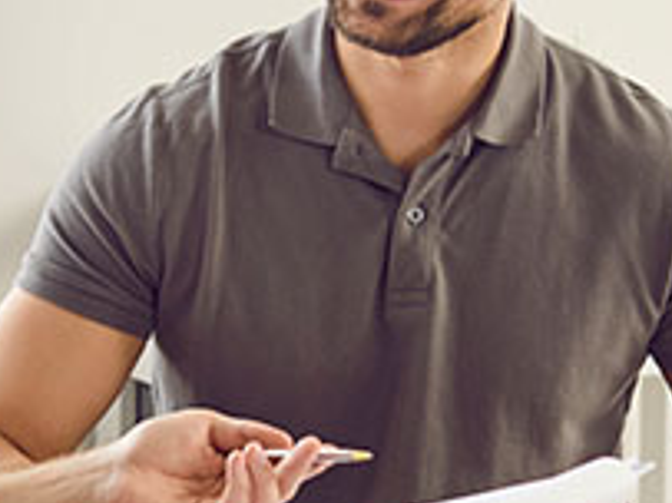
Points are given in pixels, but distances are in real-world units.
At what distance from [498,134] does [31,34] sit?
0.58 m

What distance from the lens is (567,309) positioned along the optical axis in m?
1.78

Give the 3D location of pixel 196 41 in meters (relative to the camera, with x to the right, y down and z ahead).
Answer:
(-0.13, -0.20, 2.29)

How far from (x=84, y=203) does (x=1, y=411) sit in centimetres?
17

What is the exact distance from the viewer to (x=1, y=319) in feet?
5.91

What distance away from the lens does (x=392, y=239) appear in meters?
1.76

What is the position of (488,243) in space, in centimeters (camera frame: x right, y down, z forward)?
(11, -1, 177)

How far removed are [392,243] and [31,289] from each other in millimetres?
274

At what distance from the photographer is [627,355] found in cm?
180

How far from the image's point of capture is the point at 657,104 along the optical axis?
1856mm

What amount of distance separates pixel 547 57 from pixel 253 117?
238mm

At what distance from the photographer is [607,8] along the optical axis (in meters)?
2.53

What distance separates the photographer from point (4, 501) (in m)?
1.53

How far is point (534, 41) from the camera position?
186 centimetres

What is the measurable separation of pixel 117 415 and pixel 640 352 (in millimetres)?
563

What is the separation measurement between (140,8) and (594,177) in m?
0.61

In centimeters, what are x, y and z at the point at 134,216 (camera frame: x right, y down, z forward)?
(-15, -3, 177)

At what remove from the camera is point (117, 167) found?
1.79m
